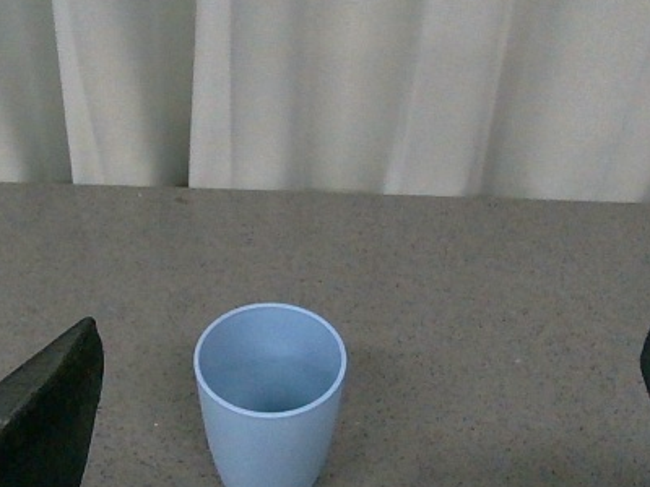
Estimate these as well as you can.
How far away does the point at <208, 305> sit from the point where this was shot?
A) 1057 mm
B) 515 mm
B

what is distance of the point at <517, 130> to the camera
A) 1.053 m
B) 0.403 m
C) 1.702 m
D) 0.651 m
D

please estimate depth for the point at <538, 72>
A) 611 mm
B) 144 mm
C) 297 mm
A

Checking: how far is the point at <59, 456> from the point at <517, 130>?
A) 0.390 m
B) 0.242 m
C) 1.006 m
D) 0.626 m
D

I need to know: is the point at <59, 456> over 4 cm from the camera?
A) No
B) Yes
B

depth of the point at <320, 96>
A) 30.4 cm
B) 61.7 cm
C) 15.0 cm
B

